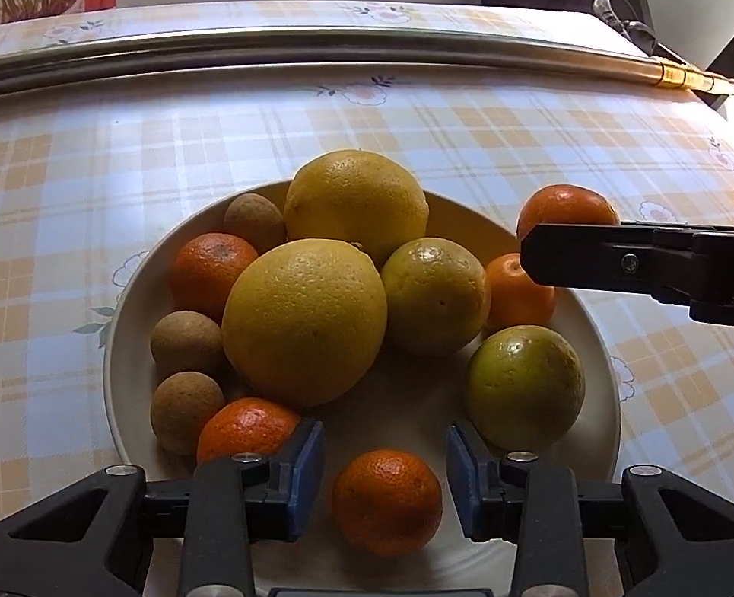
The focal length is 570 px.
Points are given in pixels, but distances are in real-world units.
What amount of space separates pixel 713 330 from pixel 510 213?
0.457ft

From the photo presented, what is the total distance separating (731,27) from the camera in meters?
1.005

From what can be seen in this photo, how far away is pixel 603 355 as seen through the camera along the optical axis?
0.224 m

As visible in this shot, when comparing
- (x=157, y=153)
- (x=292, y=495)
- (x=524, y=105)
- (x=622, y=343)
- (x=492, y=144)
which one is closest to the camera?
(x=292, y=495)

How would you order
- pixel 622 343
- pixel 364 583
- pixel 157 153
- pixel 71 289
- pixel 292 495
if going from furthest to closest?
pixel 157 153 > pixel 622 343 > pixel 71 289 > pixel 364 583 > pixel 292 495

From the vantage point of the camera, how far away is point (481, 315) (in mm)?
213

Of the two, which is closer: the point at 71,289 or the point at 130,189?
the point at 71,289

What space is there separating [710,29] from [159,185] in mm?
1331

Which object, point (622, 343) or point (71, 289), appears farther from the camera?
point (622, 343)

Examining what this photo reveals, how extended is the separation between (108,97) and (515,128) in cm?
28.1

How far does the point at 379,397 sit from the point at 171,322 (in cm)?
8.4

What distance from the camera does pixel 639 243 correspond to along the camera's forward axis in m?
0.127

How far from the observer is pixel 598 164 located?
375mm

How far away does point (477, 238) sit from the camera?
0.269m

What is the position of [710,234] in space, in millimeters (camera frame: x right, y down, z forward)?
(72, -13, 104)

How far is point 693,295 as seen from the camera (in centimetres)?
10.9

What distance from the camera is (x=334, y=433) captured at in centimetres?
20.6

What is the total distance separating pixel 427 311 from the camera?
206 mm

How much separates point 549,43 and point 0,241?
44.5cm

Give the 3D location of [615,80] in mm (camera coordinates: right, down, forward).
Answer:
(241, -212, 487)

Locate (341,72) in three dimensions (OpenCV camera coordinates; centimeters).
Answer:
(-1.9, -16.4, 39.2)

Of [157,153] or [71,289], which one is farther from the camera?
[157,153]

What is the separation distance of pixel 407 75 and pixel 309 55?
7.6 centimetres
